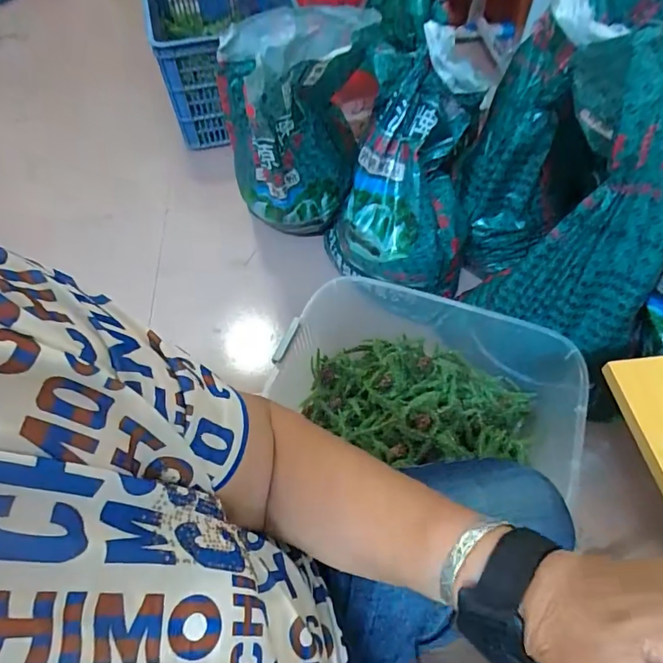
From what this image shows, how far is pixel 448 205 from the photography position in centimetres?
92.3

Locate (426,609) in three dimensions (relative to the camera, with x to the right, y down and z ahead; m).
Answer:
(0.084, 0.245, 0.395)

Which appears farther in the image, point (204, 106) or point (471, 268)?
point (204, 106)

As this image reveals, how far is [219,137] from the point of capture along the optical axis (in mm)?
1399

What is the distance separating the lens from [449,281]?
961 millimetres

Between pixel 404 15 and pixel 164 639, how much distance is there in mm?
980

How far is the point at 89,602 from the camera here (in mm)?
174

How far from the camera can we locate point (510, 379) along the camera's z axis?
83.9 cm

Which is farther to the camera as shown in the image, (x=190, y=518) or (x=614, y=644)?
(x=190, y=518)

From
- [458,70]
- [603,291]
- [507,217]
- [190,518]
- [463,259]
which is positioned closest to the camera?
[190,518]

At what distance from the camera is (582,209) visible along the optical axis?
632 millimetres

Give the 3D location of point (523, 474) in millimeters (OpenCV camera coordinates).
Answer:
(187, 138, 439)

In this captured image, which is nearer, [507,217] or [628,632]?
[628,632]

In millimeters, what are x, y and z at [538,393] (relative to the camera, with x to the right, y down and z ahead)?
(367, 110, 806)

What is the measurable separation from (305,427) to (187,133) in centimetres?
134.7

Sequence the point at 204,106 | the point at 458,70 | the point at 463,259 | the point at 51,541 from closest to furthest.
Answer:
the point at 51,541 → the point at 458,70 → the point at 463,259 → the point at 204,106

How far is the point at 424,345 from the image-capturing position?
2.817 ft

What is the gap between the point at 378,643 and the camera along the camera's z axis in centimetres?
40.1

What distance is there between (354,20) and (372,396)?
62.5 cm

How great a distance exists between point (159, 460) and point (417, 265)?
770mm

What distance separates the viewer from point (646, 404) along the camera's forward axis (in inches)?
16.14

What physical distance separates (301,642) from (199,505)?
0.116m
